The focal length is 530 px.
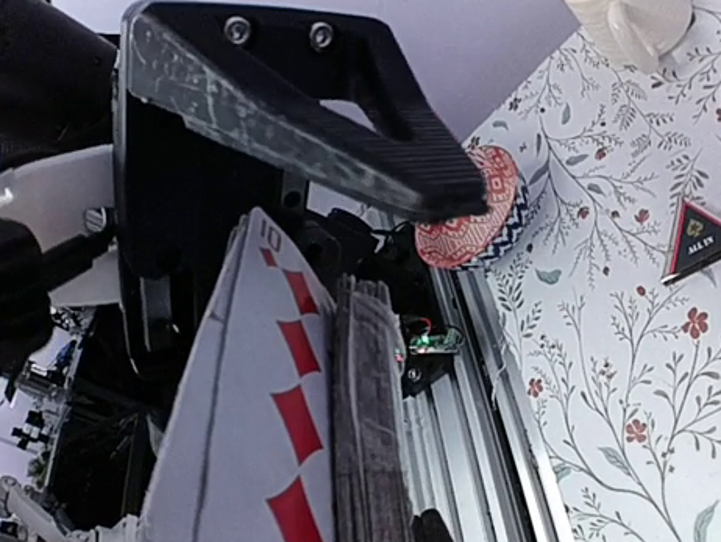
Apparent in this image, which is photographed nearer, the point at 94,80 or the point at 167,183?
the point at 167,183

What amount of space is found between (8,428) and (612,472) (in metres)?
3.84

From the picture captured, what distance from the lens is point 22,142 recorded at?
0.545ft

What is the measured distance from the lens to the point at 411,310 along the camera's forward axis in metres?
0.51

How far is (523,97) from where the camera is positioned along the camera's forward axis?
0.53 meters

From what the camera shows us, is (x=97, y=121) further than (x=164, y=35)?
Yes

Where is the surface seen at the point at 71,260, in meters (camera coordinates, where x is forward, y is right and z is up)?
(0.132, -0.080, 0.003)

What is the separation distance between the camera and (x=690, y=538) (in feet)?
0.76

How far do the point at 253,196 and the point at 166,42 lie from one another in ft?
0.20

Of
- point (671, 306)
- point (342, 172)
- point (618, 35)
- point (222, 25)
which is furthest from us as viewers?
point (618, 35)

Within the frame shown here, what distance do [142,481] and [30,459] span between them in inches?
32.27

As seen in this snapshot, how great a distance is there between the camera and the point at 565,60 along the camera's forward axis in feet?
1.62

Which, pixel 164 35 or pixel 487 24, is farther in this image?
pixel 487 24

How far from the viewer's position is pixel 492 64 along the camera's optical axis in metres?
0.59

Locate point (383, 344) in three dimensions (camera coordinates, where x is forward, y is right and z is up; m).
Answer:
(0.100, 0.004, -0.014)

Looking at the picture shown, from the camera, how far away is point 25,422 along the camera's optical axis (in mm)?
3110

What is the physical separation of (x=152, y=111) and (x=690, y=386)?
0.31 metres

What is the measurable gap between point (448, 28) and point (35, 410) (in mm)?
3660

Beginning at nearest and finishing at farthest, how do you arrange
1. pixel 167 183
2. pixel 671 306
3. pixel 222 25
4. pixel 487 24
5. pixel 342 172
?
1. pixel 342 172
2. pixel 222 25
3. pixel 167 183
4. pixel 671 306
5. pixel 487 24

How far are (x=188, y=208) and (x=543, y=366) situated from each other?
1.024 feet

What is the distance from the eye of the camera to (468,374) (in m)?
0.43

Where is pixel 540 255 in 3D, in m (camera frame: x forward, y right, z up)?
(0.423, 0.149, 0.013)

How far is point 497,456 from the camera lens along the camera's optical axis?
37.4 cm
